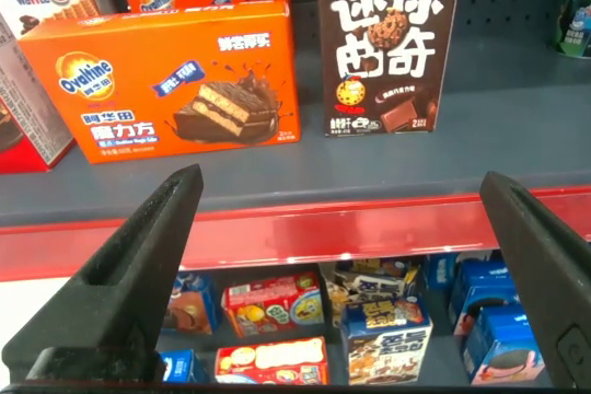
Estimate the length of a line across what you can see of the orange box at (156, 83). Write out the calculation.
Physical span ≈ 16.7 cm
Edge pixels: (49, 94), (293, 70)
Apparent span = √((293 - 49)² + (94 - 70)²) = 245 px
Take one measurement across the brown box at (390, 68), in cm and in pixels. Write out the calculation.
Physical span ≈ 8.3 cm
Edge pixels: (323, 68), (443, 68)
Apparent span = 443 - 323 = 120 px
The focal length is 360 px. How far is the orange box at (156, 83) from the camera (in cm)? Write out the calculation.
Depth = focal length × physical span / apparent span = 360 × 16.7 / 245 = 24.5 cm
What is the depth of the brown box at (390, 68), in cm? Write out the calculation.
Depth = focal length × physical span / apparent span = 360 × 8.3 / 120 = 24.9 cm
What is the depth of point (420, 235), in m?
0.238
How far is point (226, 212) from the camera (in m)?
0.231
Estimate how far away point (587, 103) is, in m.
0.298
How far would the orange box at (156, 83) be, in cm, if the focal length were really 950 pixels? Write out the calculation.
Depth = focal length × physical span / apparent span = 950 × 16.7 / 245 = 64.8 cm
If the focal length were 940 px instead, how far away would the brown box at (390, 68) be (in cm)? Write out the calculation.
Depth = focal length × physical span / apparent span = 940 × 8.3 / 120 = 65.0 cm
